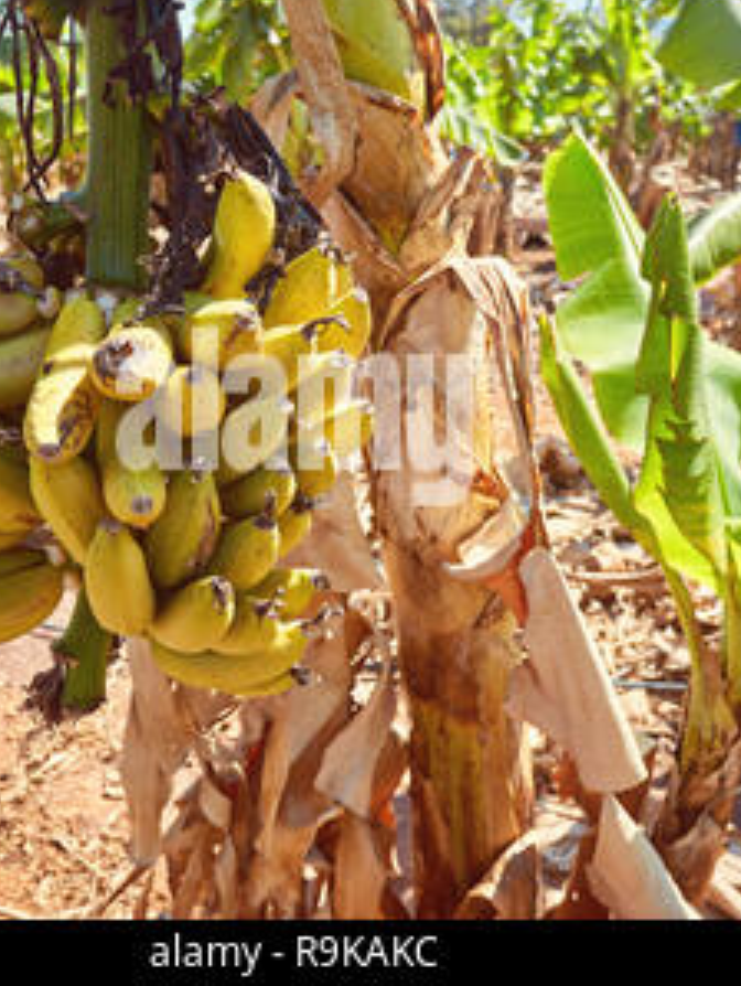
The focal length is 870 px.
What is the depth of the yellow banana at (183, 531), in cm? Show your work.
Opposite edges: (210, 472), (159, 589)
True size ≈ 12.2 cm
Size in the image = sqrt((210 - 159)^2 + (589 - 472)^2) = 128 px
Depth = focal length * true size / size in the image = 870 * 12.2 / 128 = 82.9 cm
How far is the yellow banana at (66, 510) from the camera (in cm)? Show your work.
Opposite edges: (61, 461), (82, 565)
True size ≈ 9.6 cm
Size in the image = sqrt((82 - 61)^2 + (565 - 461)^2) = 106 px
Depth = focal length * true size / size in the image = 870 * 9.6 / 106 = 78.8 cm
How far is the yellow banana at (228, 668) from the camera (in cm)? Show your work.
Opposite edges: (156, 667), (308, 644)
True size ≈ 16.1 cm
Size in the image = sqrt((308 - 156)^2 + (667 - 644)^2) = 154 px
Depth = focal length * true size / size in the image = 870 * 16.1 / 154 = 91.0 cm
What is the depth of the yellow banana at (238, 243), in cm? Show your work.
Opposite edges: (246, 173), (223, 300)
True size ≈ 12.6 cm
Size in the image = sqrt((246 - 223)^2 + (300 - 173)^2) = 129 px
Depth = focal length * true size / size in the image = 870 * 12.6 / 129 = 85.0 cm
